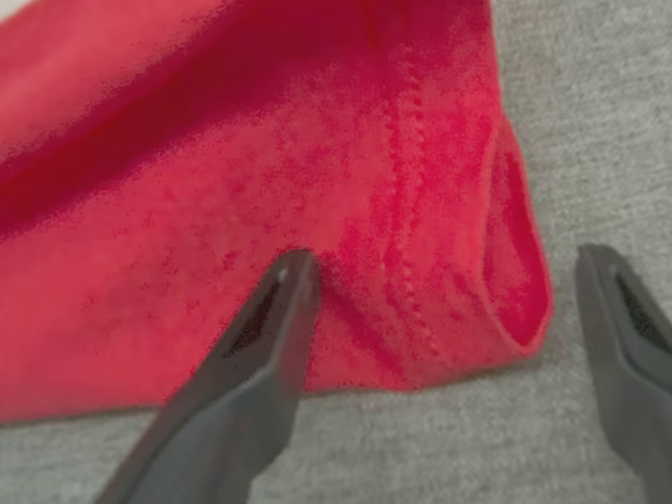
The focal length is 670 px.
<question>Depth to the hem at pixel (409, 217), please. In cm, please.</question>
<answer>approximately 10 centimeters</answer>
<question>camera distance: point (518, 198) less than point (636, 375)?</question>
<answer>no</answer>
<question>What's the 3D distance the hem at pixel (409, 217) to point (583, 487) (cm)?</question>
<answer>approximately 4 centimeters</answer>
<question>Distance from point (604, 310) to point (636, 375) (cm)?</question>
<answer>approximately 1 centimeter</answer>
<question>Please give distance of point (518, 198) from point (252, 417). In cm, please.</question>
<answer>approximately 5 centimeters</answer>
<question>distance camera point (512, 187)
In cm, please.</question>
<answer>approximately 10 centimeters</answer>
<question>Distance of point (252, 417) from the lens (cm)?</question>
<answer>approximately 8 centimeters</answer>
